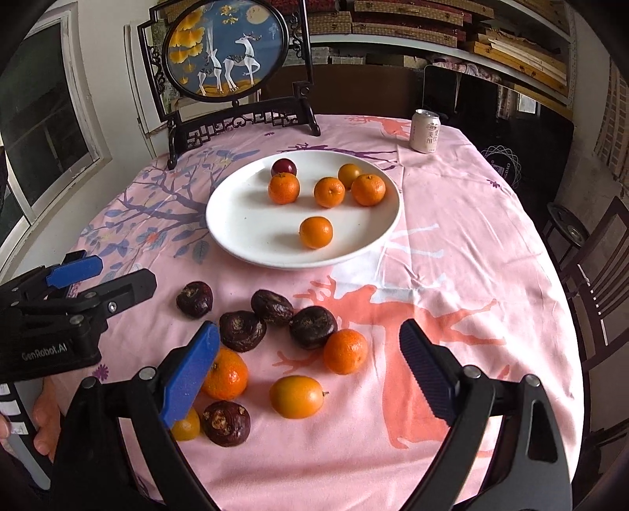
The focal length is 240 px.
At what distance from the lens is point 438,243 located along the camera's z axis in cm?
27.1

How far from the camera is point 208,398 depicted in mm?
171

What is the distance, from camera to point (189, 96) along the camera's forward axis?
0.438m

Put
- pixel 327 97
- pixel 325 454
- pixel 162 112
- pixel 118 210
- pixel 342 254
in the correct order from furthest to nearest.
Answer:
pixel 327 97
pixel 162 112
pixel 118 210
pixel 342 254
pixel 325 454

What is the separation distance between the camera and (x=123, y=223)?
1.202 ft

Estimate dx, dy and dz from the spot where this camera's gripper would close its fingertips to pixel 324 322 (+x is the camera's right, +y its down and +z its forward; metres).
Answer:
(0.009, 0.018, 0.067)

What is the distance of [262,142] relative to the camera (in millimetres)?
521

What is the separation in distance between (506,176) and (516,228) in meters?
1.053

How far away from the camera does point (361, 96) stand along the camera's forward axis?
992mm

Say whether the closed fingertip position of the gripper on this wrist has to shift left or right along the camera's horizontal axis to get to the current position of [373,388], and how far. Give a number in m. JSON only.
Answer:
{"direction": "right", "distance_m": 0.050}

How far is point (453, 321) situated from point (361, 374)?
0.339 ft

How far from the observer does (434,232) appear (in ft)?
0.932

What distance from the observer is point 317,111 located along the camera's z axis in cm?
109.9

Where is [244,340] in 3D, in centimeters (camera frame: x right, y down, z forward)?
(-5.7, 7.2, 19.3)

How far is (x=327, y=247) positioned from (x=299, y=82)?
18.77 inches

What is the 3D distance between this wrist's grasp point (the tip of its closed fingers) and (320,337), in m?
0.066

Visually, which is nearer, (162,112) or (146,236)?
(146,236)

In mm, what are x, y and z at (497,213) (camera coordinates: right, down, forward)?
(298, -70, 298)

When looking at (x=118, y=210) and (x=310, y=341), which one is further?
(x=118, y=210)

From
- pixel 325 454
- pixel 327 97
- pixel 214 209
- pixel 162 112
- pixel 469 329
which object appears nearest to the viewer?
pixel 325 454

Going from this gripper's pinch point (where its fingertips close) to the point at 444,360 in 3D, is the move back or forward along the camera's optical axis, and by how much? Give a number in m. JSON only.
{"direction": "back", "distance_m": 0.055}

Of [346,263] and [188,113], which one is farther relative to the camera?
[188,113]

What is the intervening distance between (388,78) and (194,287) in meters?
1.209

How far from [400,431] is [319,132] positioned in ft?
1.919

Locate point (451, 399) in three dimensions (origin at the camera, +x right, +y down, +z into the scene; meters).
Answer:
(0.046, 0.047, 0.059)

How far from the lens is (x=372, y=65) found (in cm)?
87.2

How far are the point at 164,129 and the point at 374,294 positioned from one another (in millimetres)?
1695
